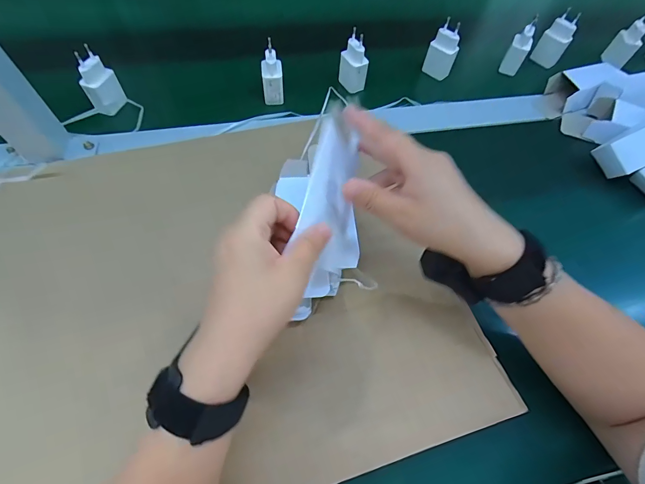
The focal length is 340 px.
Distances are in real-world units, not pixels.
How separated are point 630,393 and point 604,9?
1.123 metres

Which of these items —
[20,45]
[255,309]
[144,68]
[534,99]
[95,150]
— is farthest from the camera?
[144,68]

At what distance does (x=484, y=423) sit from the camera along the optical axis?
11.26 inches

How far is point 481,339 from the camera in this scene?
317 mm

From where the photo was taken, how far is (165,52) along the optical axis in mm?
752

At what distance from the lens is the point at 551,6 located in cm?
93.3

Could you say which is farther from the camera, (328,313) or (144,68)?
(144,68)

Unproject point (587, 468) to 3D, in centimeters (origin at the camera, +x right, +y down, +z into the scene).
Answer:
(20.4, 17.4, 26.1)

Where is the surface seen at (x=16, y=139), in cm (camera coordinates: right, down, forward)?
(-33.1, -11.1, 36.7)

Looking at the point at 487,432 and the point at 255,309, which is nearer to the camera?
the point at 255,309

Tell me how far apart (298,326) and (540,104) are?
0.495m

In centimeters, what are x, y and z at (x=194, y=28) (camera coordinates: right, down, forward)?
(-28.5, -47.5, 75.3)

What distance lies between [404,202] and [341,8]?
73.3cm

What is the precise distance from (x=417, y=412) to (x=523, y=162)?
17.46 inches

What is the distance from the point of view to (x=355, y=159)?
305 mm

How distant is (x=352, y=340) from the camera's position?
328 millimetres

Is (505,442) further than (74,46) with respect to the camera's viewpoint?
No

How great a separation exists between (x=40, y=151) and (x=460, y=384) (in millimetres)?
503

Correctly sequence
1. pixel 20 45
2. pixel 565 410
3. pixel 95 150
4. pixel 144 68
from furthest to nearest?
pixel 144 68 > pixel 20 45 > pixel 95 150 > pixel 565 410

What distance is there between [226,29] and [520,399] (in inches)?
34.46

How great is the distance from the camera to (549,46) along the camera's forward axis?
0.562m

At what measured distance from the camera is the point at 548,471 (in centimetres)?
26.6

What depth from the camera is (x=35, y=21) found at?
2.008ft
